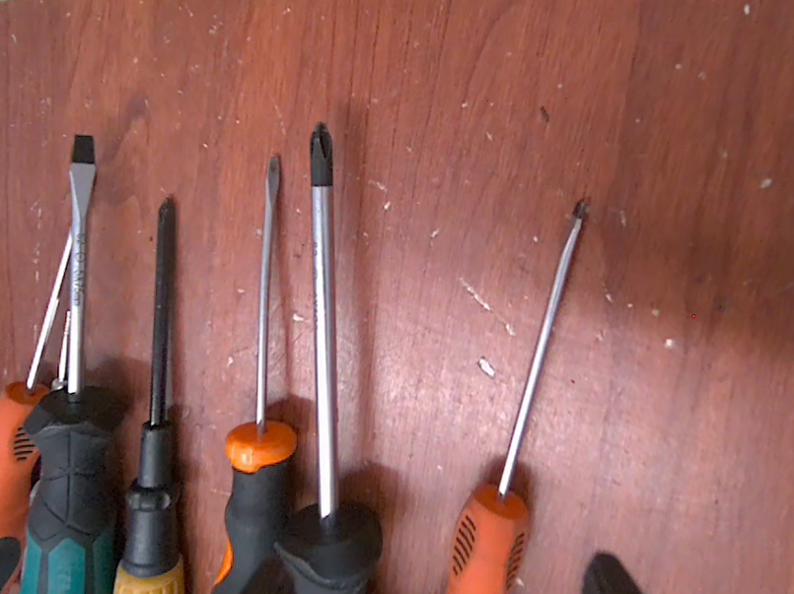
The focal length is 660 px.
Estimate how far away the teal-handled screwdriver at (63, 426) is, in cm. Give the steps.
True size ≈ 2.6 cm
Endpoints: (25, 425), (112, 429)
Size in the image = √((112 - 25)² + (429 - 425)²) = 87 px
Distance = focal length · true size / size in the image = 660 · 2.6 / 87 = 19.7 cm
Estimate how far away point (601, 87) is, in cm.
15.7
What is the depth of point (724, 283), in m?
0.155
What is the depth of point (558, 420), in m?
0.171
